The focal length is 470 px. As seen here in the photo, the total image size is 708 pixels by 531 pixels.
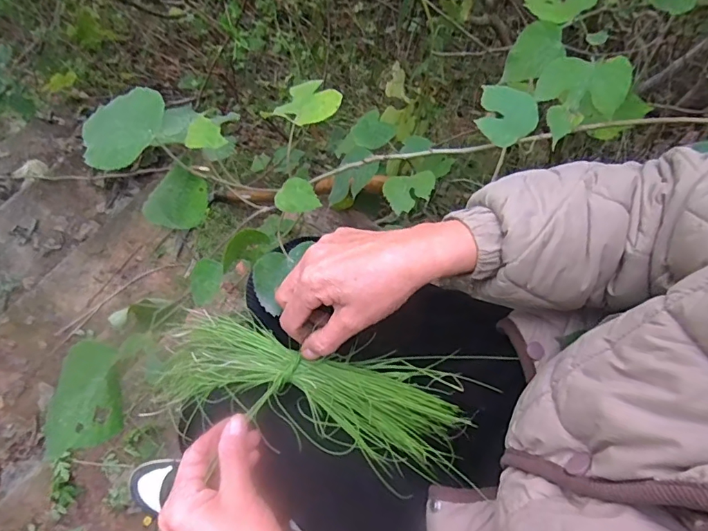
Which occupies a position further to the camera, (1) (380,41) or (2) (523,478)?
(1) (380,41)

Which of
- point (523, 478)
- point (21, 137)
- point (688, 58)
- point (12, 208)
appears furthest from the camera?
point (21, 137)

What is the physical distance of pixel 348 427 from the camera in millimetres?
360

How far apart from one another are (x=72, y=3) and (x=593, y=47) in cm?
113.4

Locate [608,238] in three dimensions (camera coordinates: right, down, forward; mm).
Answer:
(173, -18, 323)

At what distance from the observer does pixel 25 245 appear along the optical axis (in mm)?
1252

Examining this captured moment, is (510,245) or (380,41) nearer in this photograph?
(510,245)

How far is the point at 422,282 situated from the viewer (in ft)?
1.034

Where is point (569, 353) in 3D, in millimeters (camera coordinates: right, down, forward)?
(131, 54, 288)

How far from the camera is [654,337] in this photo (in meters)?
0.228

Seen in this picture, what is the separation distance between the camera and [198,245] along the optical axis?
1.062 meters

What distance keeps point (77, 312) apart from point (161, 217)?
2.348 ft

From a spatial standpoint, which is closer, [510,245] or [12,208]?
[510,245]

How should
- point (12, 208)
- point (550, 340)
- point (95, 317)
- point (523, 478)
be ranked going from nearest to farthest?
point (523, 478), point (550, 340), point (95, 317), point (12, 208)

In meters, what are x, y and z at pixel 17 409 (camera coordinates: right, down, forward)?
(-0.674, 0.289, 0.949)

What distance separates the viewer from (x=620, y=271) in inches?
13.47

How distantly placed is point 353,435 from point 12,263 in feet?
4.117

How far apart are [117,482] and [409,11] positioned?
2.855 ft

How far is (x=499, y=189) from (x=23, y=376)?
1040mm

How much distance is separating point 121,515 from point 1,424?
0.403 m

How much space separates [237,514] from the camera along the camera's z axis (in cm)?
28.3

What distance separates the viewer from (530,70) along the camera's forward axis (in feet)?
1.383

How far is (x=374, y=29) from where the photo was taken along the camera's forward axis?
0.821m
